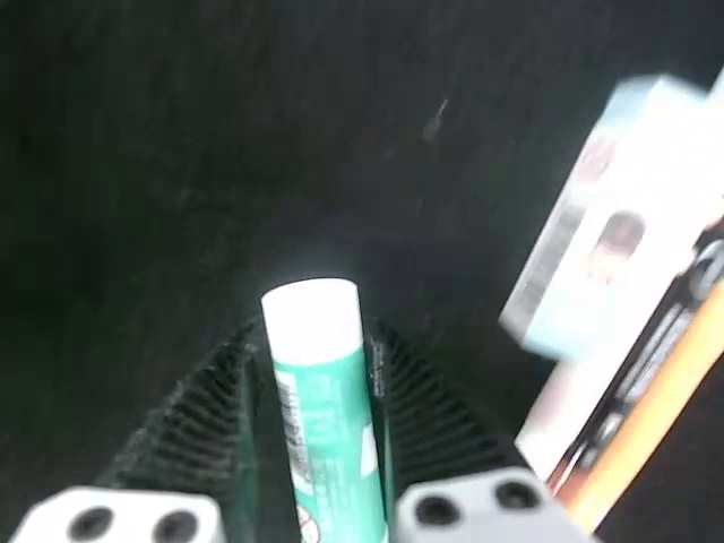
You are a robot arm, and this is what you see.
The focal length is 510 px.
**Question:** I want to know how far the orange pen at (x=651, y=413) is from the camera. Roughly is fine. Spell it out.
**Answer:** thirteen centimetres

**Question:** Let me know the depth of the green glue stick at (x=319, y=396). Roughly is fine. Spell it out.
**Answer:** twelve centimetres

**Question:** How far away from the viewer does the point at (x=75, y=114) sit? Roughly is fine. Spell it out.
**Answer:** eleven centimetres

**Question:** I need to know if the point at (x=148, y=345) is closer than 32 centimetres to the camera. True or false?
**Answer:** true

